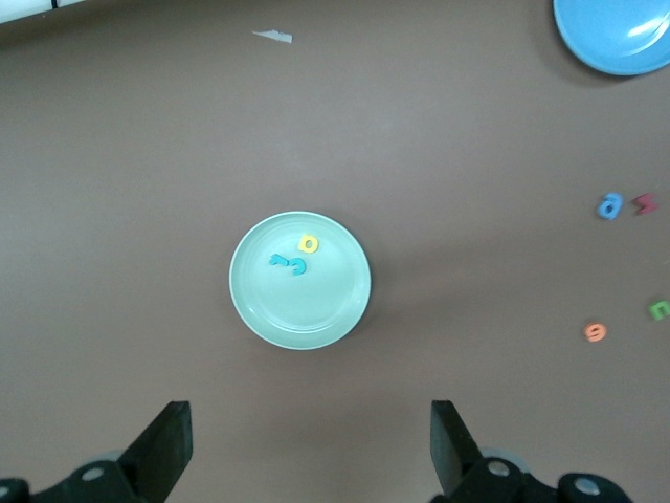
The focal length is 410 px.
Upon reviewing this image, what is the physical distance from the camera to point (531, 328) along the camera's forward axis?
0.589 meters

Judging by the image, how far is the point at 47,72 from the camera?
1.850ft

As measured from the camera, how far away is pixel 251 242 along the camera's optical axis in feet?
1.873

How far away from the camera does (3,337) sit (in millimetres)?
628

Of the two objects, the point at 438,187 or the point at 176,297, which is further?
the point at 176,297

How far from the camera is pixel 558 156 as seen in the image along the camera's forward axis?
551mm

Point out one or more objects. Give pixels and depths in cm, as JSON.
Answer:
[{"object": "green plate", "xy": [304, 310], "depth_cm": 59.1}]

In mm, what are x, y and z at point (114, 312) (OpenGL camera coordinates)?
(-340, -86, -613)

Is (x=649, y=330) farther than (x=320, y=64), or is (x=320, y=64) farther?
(x=649, y=330)

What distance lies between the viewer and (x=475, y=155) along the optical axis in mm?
555

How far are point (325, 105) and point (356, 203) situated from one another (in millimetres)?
141

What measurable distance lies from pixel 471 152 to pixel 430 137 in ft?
0.196

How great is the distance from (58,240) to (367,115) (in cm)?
49.1

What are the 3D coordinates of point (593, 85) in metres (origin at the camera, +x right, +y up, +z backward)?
(0.339, 0.227, -0.535)

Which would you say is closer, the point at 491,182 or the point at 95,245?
the point at 491,182

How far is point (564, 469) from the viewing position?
61.9cm

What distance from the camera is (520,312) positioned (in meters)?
0.586

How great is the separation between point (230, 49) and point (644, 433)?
0.818 meters
